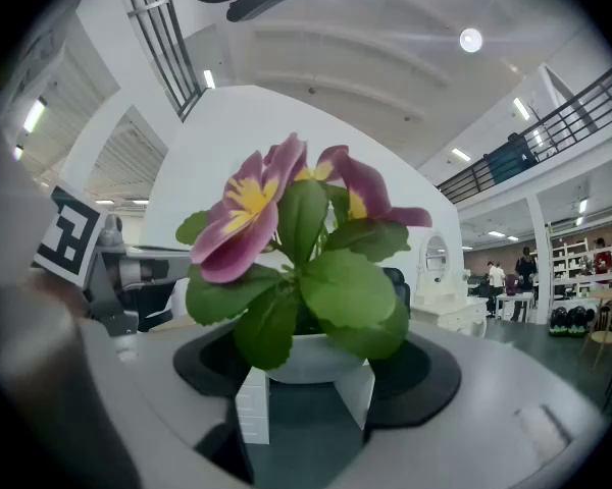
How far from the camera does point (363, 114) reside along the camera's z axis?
342.0 cm

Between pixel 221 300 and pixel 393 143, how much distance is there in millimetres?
5342

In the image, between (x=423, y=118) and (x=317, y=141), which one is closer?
(x=317, y=141)

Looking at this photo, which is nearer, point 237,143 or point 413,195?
point 237,143

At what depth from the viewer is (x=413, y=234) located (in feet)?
4.87

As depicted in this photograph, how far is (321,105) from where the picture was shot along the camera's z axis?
3357 millimetres

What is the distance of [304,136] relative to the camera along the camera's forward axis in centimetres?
146.5

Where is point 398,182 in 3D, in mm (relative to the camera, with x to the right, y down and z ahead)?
(1077, -723, 1557)

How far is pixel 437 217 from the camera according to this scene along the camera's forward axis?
1.56 metres

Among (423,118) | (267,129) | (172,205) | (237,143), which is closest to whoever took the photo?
(172,205)

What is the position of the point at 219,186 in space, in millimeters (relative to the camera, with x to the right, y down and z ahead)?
(-647, -427, 1032)

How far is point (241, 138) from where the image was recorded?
113.6 centimetres

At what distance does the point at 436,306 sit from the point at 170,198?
99.67 inches

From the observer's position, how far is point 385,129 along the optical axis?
3.58m

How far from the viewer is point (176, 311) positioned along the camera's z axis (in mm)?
833

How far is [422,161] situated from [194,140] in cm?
547.9

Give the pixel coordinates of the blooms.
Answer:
(275, 198)

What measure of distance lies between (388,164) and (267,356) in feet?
6.87
